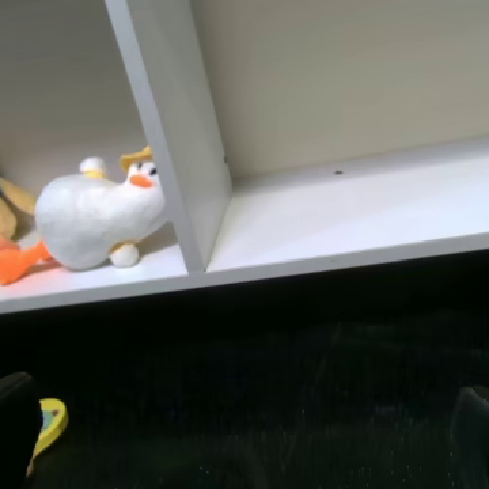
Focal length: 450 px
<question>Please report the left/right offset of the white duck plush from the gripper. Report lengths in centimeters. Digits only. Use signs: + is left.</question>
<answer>12.0</answer>
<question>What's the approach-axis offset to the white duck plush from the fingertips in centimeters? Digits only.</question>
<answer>23.1</answer>
